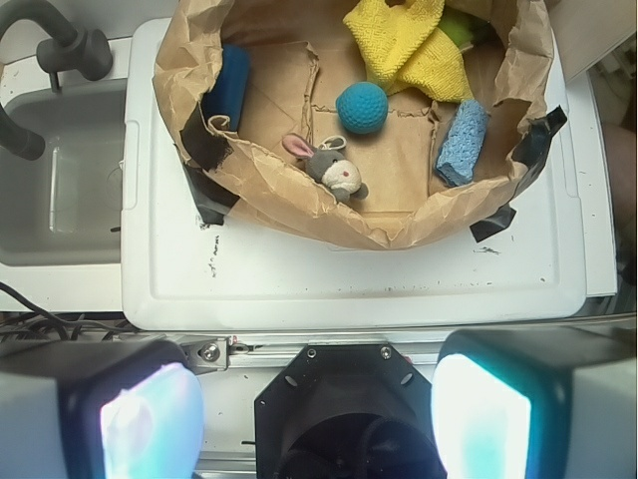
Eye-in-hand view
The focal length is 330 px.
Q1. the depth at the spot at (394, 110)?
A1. From the viewpoint of this photo, the spot at (394, 110) is 27.9 cm away.

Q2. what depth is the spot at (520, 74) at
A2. The depth of the spot at (520, 74) is 19.8 cm.

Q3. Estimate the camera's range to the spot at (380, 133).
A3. From the viewpoint of this photo, the spot at (380, 133) is 27.8 cm away.

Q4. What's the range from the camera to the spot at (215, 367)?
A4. Relative to the camera, the spot at (215, 367) sits at a depth of 26.5 cm.

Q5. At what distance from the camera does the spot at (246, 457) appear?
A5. The camera is separated from the spot at (246, 457) by 27.2 cm.

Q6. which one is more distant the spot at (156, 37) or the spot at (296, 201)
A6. Of the spot at (156, 37) and the spot at (296, 201), the more remote from the camera is the spot at (156, 37).

